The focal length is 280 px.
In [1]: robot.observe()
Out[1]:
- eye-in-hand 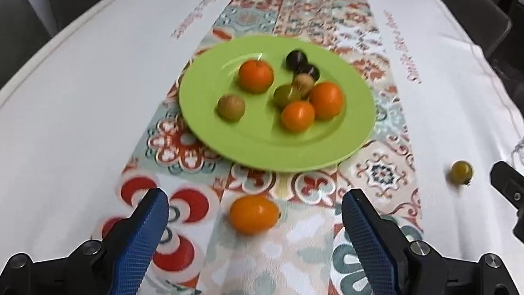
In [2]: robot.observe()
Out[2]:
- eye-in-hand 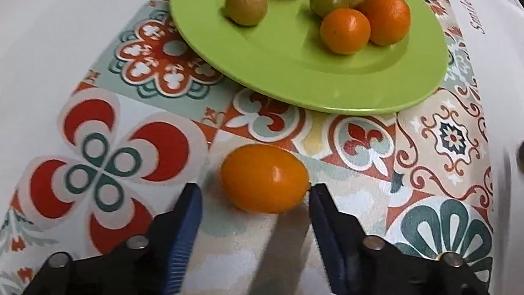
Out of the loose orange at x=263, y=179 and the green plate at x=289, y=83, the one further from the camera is the green plate.
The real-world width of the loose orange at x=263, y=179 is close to 4 centimetres.
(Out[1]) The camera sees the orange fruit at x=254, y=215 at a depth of 20 centimetres.
